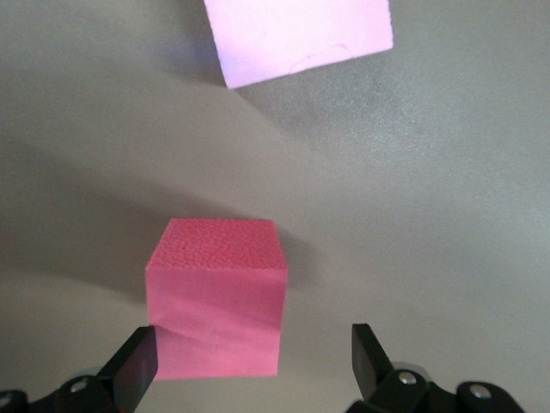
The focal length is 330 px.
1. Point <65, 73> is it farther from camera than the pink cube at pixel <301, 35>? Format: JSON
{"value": true}
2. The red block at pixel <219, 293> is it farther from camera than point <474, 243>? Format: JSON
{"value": false}
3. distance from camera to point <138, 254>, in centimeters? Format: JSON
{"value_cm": 19.4}
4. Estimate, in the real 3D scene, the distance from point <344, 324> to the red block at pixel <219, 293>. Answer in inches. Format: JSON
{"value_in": 4.7}
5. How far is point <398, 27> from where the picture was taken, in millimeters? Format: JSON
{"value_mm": 171}
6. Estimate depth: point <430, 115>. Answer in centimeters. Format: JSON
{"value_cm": 18.8}
